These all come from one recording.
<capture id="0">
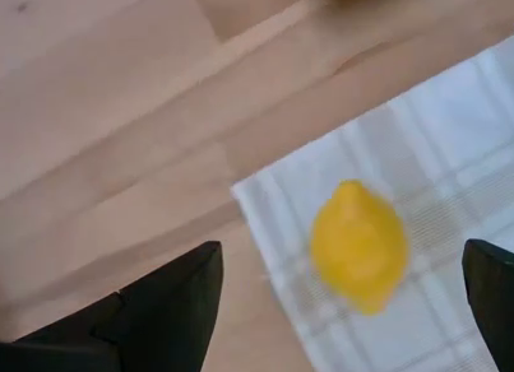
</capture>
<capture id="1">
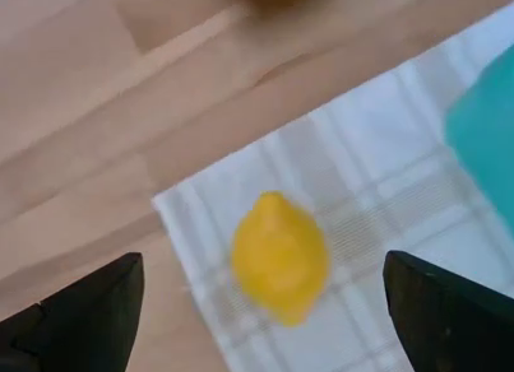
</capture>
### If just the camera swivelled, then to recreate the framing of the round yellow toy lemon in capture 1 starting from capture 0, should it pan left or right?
right

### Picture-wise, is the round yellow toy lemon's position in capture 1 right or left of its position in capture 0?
left

